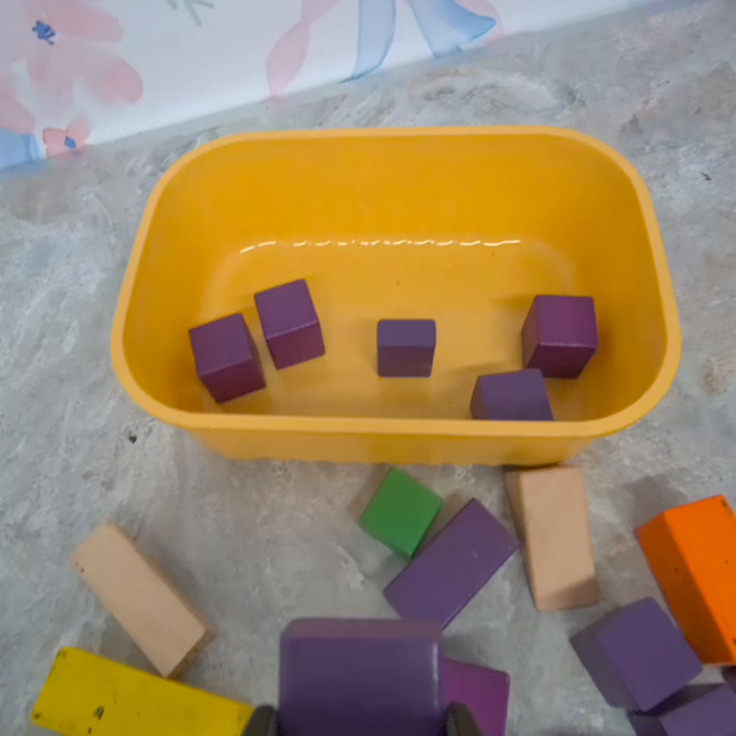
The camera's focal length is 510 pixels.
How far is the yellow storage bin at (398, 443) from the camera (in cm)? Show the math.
True size ≈ 24.2 cm
Edge pixels: (120, 295), (671, 295)
Size in the image = 671 - 120 = 551 px
Distance = focal length × true size / size in the image = 510 × 24.2 / 551 = 22.4 cm
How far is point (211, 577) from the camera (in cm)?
24.5
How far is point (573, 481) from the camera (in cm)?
23.1
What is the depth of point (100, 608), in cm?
24.2
